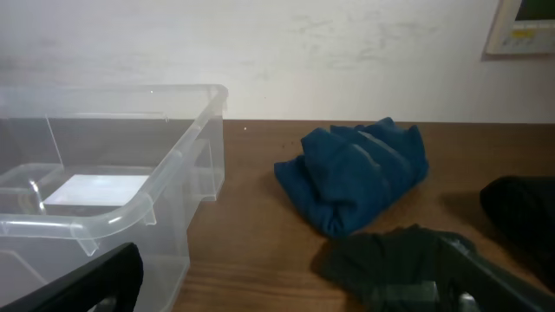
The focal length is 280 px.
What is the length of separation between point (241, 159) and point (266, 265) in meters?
0.224

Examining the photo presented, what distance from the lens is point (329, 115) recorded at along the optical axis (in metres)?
0.611

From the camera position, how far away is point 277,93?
59.7 cm

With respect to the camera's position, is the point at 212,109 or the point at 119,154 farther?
the point at 119,154

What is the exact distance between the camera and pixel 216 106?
1.142 ft

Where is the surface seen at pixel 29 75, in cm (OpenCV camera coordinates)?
(-55.9, -18.0, 63.5)

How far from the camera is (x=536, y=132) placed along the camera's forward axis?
53.7 cm

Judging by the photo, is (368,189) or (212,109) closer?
(368,189)

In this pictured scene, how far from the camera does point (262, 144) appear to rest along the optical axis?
527mm

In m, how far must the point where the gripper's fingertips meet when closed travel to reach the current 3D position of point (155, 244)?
0.161

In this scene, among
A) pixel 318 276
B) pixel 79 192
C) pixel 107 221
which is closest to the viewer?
pixel 107 221

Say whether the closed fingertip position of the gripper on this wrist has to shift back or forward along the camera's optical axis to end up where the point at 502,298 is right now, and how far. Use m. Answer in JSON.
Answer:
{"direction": "back", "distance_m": 0.034}

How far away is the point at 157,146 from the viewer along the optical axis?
45.4cm

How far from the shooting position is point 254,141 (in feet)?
1.767

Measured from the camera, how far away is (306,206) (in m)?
0.327

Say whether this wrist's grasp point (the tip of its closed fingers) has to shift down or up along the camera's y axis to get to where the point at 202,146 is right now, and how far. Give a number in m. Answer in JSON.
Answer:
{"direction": "up", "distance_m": 0.045}

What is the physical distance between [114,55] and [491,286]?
70.0 cm

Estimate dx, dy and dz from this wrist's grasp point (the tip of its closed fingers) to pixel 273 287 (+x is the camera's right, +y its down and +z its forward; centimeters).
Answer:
(-0.1, 9.2, 17.4)

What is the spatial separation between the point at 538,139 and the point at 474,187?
241mm

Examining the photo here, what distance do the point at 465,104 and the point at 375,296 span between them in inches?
19.87

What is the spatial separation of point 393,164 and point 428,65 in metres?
0.307

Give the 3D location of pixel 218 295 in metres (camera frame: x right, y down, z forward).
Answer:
(-0.053, 0.133, 0.263)

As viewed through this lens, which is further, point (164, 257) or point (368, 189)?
point (368, 189)

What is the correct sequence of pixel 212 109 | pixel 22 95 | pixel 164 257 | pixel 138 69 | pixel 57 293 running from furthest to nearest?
pixel 138 69, pixel 22 95, pixel 212 109, pixel 164 257, pixel 57 293

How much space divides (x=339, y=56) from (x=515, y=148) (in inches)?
13.82

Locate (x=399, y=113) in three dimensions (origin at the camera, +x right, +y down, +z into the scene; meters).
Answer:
(0.262, -0.088, 0.592)

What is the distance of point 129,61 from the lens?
1.952 ft
